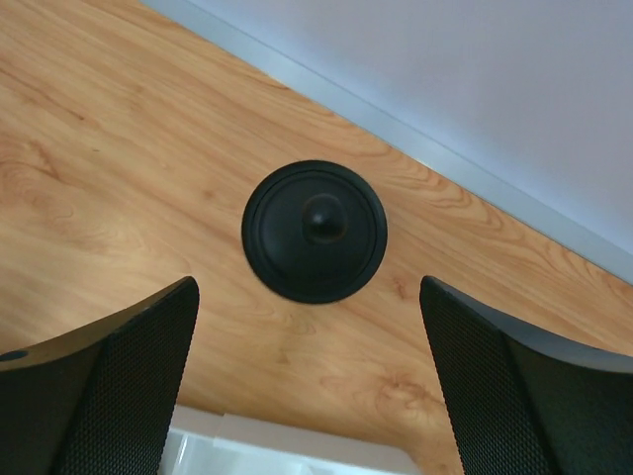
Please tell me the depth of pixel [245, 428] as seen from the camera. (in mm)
231mm
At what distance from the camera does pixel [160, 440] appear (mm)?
113mm
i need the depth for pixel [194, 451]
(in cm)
24.2cm
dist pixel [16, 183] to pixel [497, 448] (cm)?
30.6cm
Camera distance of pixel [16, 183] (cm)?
25.5cm
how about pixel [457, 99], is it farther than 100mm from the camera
Yep
